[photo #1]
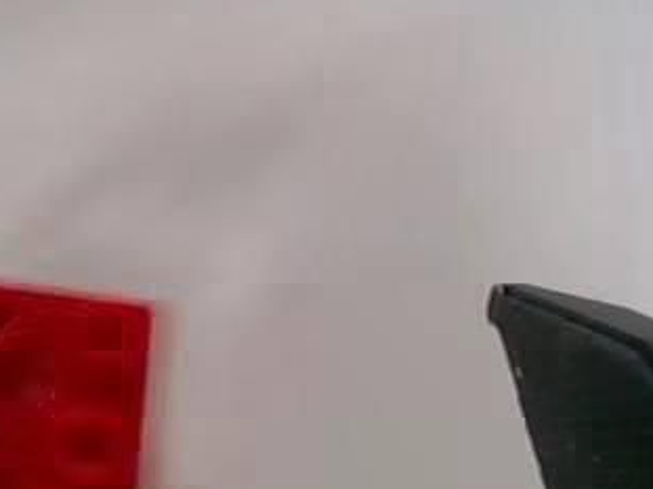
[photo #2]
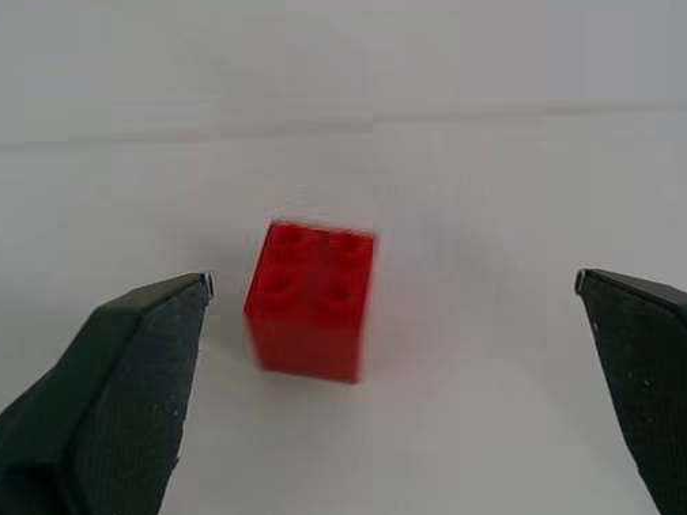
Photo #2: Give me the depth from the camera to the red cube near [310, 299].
13.9 centimeters
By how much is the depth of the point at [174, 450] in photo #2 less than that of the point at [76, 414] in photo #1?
2.6 centimeters
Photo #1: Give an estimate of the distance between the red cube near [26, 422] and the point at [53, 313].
1.8 centimeters
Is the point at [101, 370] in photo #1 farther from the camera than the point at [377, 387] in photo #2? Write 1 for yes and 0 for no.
0
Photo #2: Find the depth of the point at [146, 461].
7.4 centimeters
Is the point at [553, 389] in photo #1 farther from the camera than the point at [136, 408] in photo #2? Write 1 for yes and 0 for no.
1
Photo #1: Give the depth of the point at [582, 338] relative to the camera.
8.8 centimeters
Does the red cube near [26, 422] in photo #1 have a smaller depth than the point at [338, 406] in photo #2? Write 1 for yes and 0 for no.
1
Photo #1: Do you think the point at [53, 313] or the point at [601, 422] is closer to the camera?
the point at [601, 422]
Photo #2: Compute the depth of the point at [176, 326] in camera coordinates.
8.7 centimeters
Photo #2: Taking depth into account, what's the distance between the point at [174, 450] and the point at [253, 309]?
5.7 centimeters
